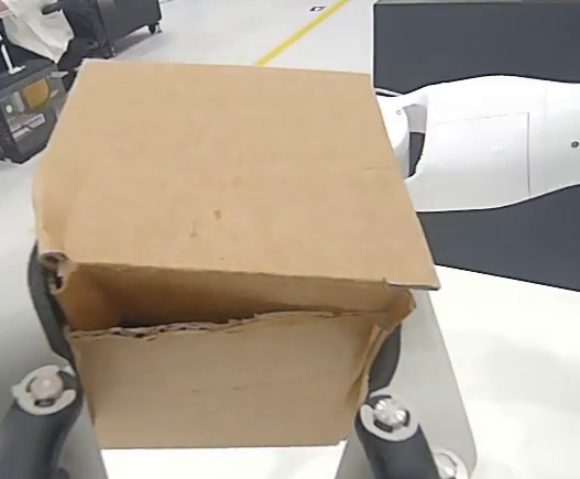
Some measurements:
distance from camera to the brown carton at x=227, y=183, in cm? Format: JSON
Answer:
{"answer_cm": 11.1}
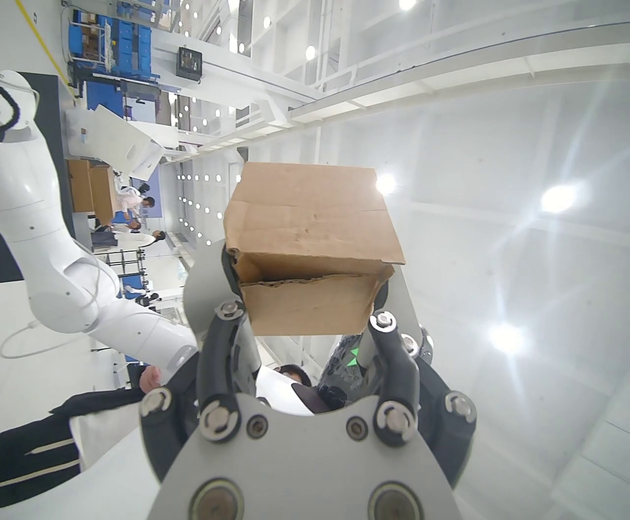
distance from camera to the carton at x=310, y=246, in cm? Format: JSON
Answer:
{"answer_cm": 10.1}
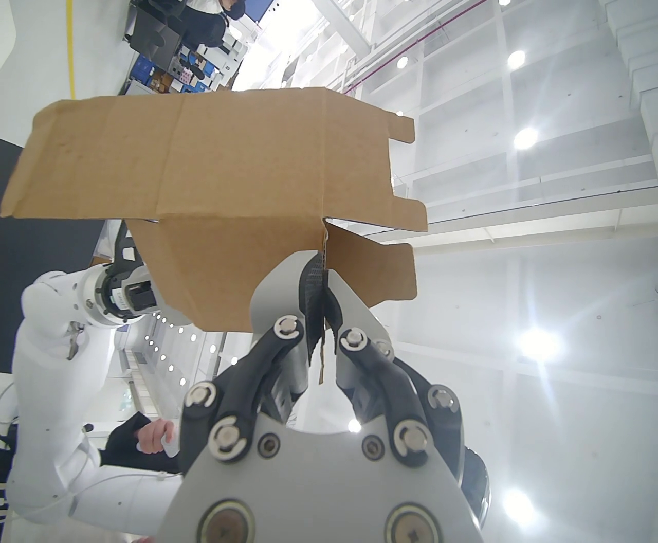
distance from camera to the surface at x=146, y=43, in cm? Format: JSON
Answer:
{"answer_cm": 307.7}
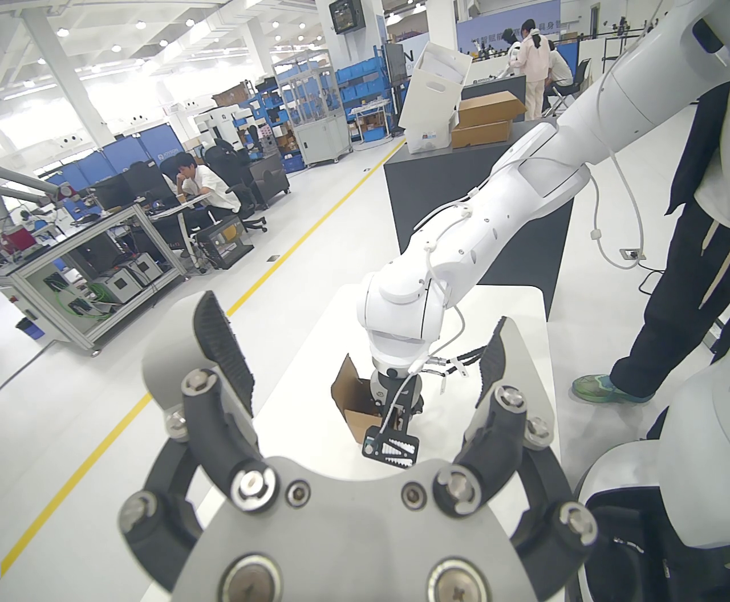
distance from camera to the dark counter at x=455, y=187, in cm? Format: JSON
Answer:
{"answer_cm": 112.9}
